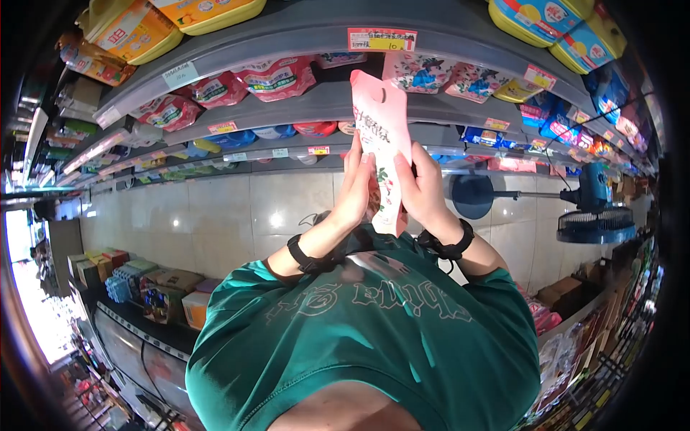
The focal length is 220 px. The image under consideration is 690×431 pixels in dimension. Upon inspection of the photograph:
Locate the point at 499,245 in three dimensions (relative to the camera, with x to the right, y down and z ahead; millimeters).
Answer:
(1280, 296, 1375)

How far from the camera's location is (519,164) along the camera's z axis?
3.723 feet

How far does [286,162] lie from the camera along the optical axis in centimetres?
131.4

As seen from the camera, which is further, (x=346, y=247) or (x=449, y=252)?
(x=346, y=247)

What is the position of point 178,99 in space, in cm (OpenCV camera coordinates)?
(-40.0, -27.6, 40.8)

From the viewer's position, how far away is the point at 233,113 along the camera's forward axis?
52.5 cm

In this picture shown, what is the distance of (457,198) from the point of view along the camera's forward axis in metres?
1.365

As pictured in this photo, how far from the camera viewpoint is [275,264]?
1.194ft

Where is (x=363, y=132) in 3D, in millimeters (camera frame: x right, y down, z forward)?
(43, -116, 329)

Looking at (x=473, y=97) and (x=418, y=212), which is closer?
(x=418, y=212)

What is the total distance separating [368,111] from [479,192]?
4.716 feet

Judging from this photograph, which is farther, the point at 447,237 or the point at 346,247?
the point at 346,247

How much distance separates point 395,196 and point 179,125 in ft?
2.080

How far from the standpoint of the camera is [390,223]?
37.9cm

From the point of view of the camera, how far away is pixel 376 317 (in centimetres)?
20.8

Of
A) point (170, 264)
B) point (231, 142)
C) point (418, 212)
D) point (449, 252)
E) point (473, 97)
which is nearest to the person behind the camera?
point (418, 212)

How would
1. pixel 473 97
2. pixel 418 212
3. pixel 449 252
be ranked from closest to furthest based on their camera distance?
pixel 418 212 → pixel 449 252 → pixel 473 97

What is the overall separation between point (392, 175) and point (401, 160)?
32mm

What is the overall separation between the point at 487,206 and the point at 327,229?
1.518 meters

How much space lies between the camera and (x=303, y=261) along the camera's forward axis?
1.201 ft

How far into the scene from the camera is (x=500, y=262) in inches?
12.03

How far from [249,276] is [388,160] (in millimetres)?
292

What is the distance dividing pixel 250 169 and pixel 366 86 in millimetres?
1190
